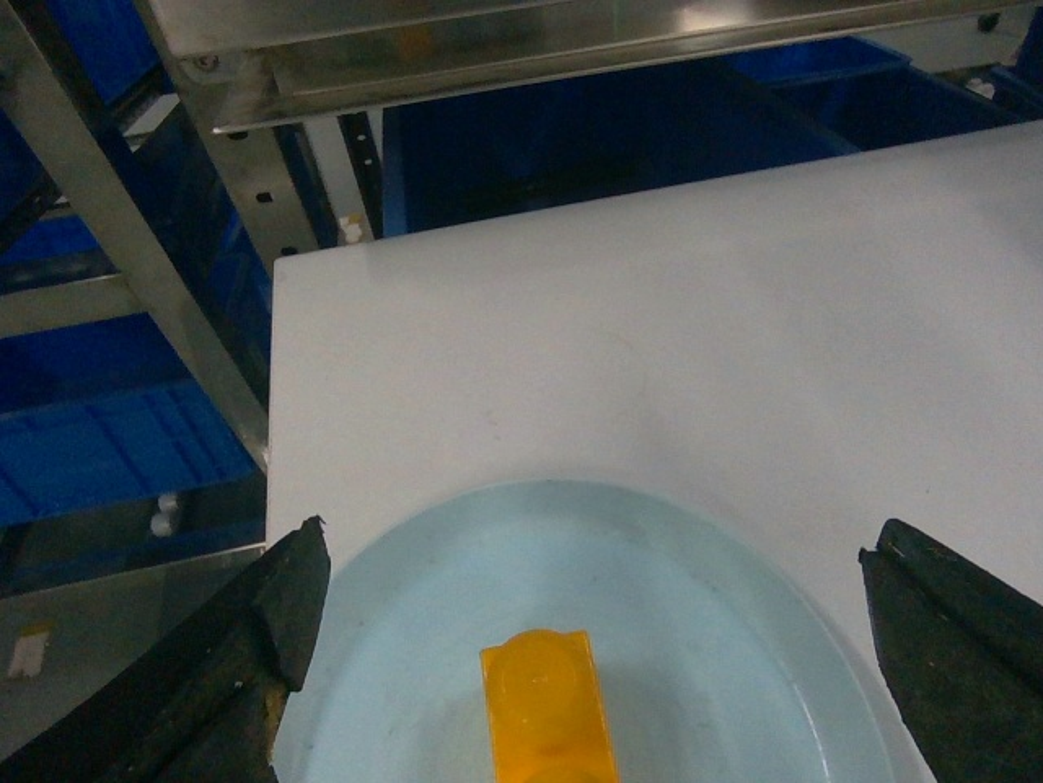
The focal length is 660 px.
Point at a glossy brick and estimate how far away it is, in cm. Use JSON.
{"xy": [550, 702], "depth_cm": 15.2}
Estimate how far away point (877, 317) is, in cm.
30.3
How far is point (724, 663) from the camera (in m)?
0.207
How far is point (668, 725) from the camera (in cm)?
19.8
